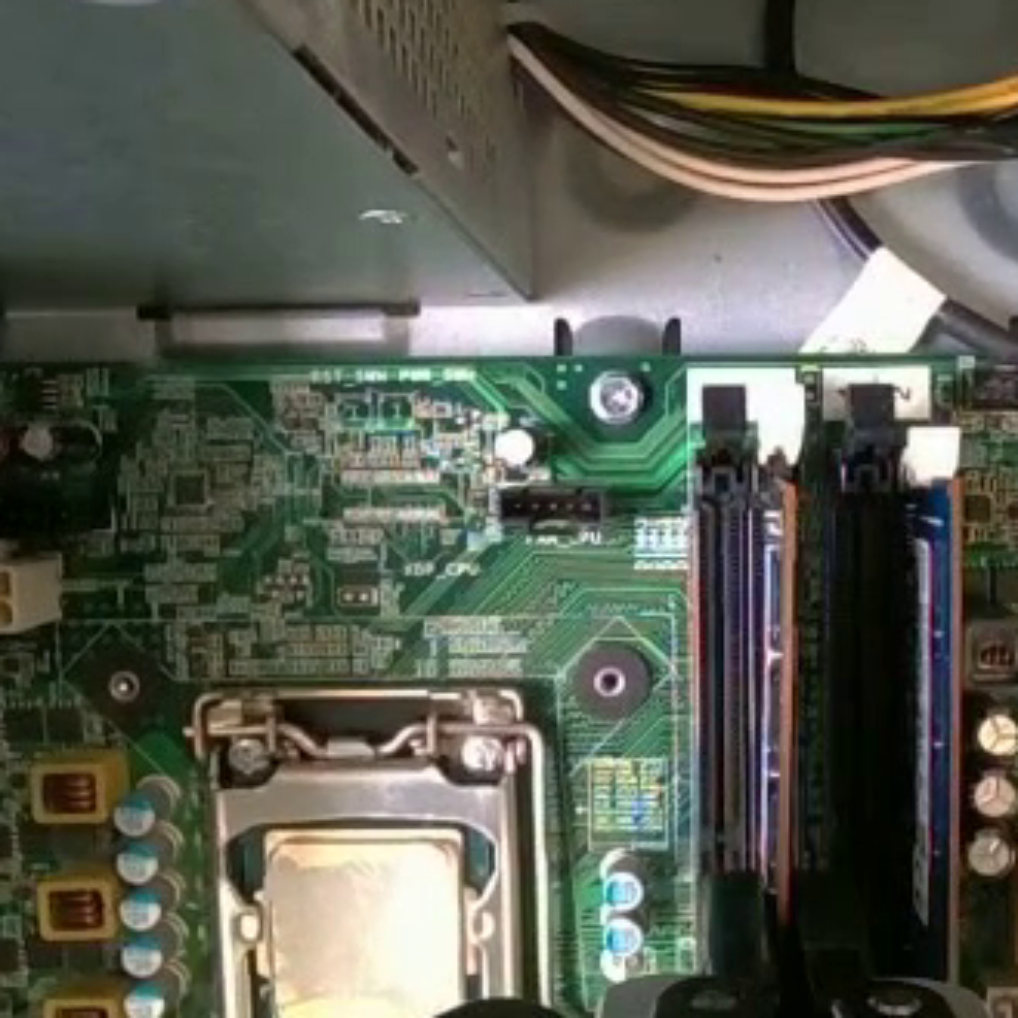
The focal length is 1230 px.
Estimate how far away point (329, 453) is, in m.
0.185
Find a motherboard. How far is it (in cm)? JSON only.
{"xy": [181, 728], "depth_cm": 18.8}
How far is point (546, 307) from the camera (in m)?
0.192
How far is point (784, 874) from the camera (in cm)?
16.0
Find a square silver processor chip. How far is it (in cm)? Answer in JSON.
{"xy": [360, 954], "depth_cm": 18.7}
